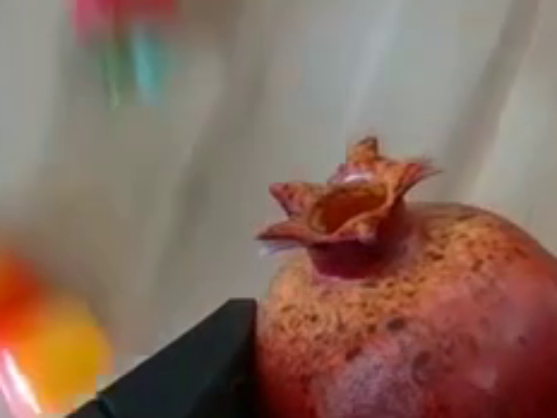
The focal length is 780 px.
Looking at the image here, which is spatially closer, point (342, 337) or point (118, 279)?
point (342, 337)

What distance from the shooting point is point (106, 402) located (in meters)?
0.076

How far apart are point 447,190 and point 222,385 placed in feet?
0.590

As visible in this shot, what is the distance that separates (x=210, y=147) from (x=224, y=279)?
0.136 feet

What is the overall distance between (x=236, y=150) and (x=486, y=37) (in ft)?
0.295

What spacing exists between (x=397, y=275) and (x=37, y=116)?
188 mm

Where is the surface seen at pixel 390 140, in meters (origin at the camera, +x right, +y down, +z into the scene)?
(0.036, -0.022, 0.249)

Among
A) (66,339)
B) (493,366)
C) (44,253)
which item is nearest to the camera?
(493,366)

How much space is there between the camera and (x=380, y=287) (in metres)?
0.080

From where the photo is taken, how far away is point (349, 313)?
80mm

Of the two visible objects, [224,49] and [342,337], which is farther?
[224,49]

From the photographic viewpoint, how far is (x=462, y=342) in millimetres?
75

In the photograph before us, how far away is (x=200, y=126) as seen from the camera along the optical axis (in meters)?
0.247

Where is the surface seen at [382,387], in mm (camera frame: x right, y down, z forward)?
(10, 18, 76)

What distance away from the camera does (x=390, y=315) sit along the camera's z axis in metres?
0.078

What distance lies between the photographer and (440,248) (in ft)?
0.269

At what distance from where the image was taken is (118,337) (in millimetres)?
244

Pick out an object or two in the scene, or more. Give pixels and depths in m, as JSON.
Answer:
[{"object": "dark-red round fruit", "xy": [433, 390], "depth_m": 0.074}]
